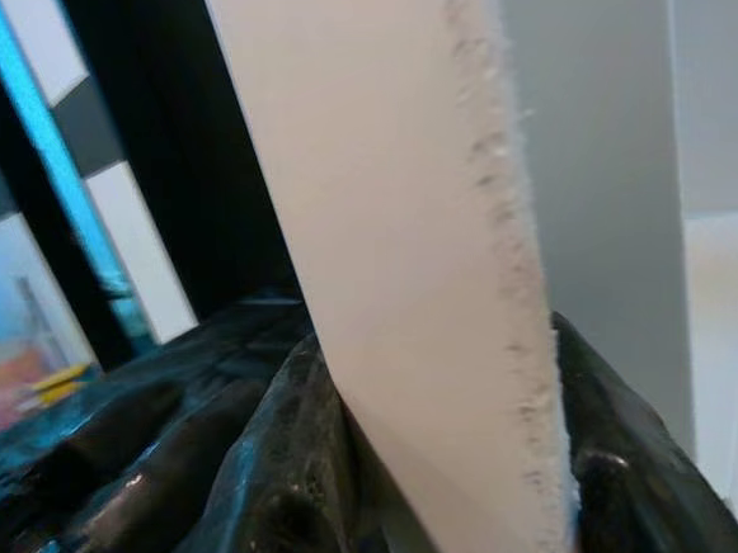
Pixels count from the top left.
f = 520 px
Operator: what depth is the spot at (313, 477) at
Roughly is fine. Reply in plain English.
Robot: Measured from the camera, the spot at (313, 477) is 6 centimetres away.
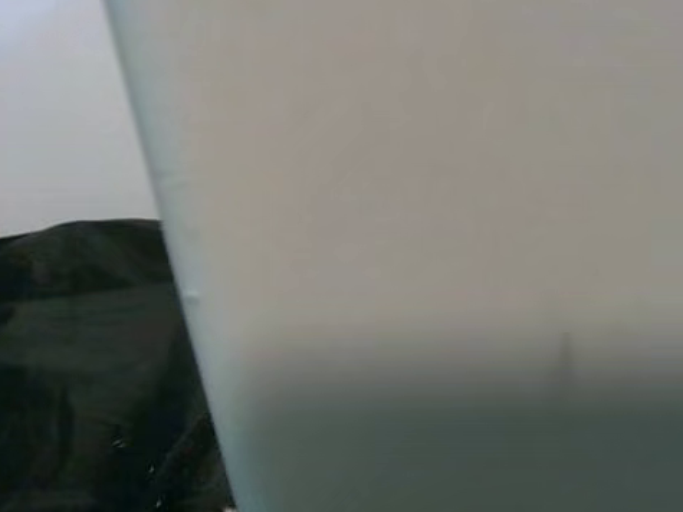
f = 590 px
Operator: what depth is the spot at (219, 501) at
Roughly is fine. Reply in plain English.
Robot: Measured from the camera, the spot at (219, 501) is 6 centimetres away.
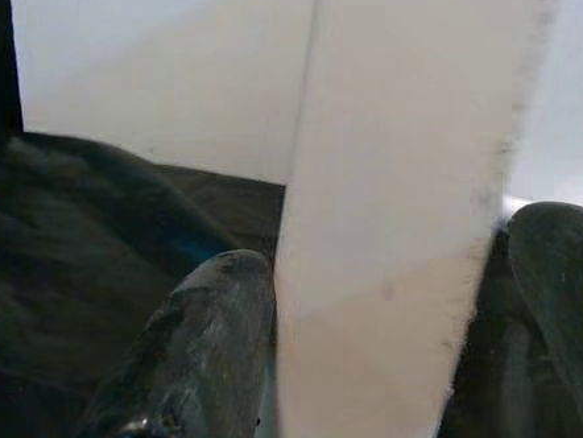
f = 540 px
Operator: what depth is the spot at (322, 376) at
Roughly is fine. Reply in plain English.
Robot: Measured from the camera, the spot at (322, 376) is 10 centimetres away.
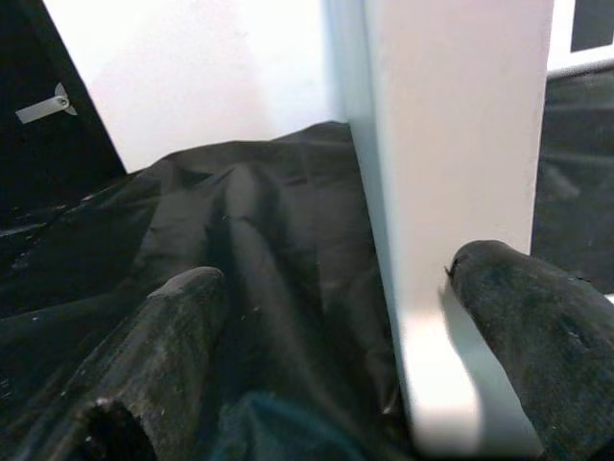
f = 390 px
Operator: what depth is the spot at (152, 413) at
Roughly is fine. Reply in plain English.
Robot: Measured from the camera, the spot at (152, 413) is 6 centimetres away.
